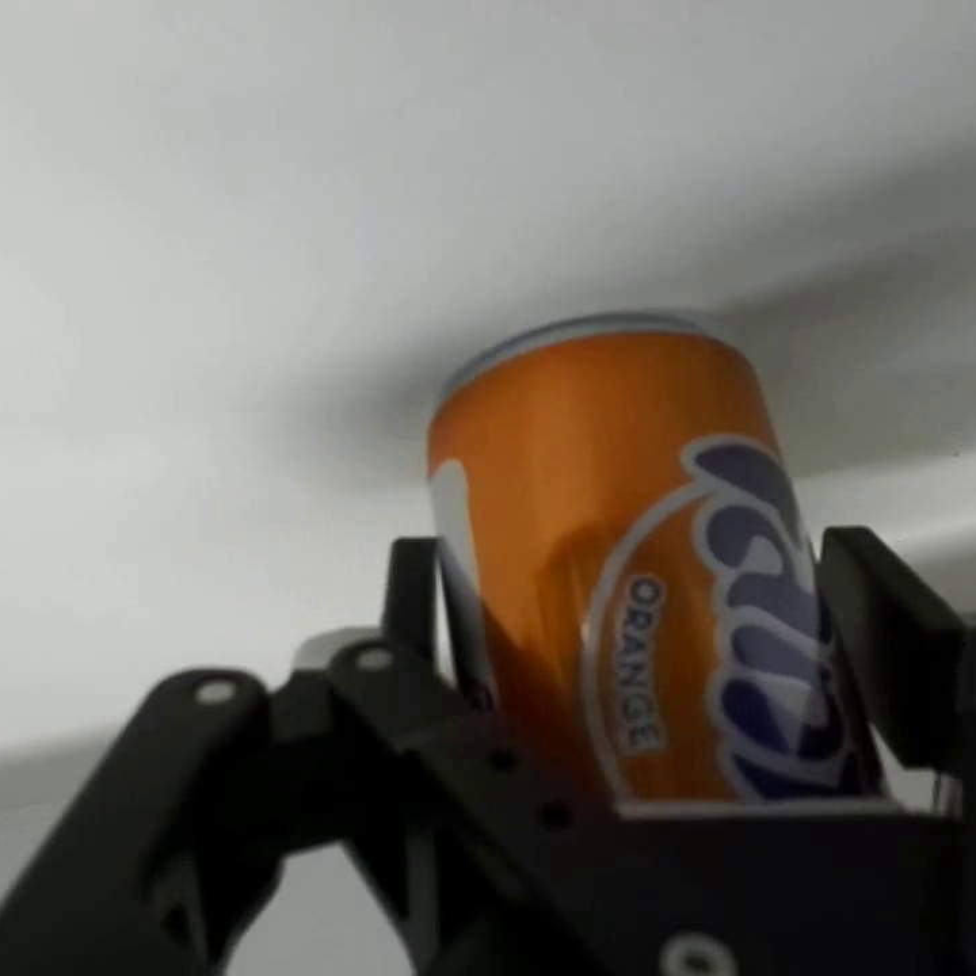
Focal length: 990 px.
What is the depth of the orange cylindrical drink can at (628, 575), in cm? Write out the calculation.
True size ≈ 5.1 cm
Opposite edges: (468, 619), (805, 527)
Apparent size = √((805 - 468)² + (619 - 527)²) = 349 px
Distance from the camera = focal length × true size / apparent size = 990 × 5.1 / 349 = 14.5 cm
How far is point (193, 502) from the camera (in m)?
0.183
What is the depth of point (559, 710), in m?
0.131
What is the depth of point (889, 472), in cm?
20.7
